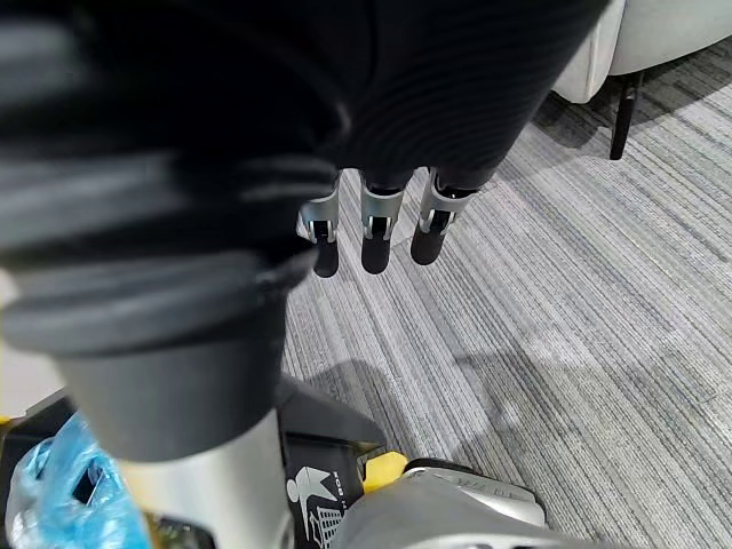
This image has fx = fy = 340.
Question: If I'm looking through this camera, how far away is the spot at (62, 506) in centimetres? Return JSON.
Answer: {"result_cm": 21.4}

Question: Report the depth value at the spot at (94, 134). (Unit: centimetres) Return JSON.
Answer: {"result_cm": 3.8}

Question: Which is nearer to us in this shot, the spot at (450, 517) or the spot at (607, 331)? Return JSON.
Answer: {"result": "spot at (450, 517)"}

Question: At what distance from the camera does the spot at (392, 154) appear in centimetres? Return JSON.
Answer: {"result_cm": 7.2}

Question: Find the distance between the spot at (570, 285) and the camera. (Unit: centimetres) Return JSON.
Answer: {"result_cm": 53.0}

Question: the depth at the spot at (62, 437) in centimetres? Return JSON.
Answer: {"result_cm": 23.4}

